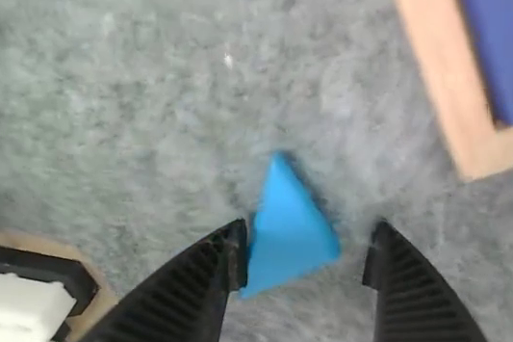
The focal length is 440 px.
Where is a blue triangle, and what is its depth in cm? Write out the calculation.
Pixel: (287, 228)
Edge pixels: (251, 223), (337, 236)
Apparent size = sqrt((337 - 251)**2 + (236 - 223)**2) = 87 px
Physical size ~ 2.3 cm
Distance from the camera = focal length * physical size / apparent size = 440 * 2.3 / 87 = 11.6 cm
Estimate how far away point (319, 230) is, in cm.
11.2
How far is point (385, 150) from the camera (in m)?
0.107
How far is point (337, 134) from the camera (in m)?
0.106
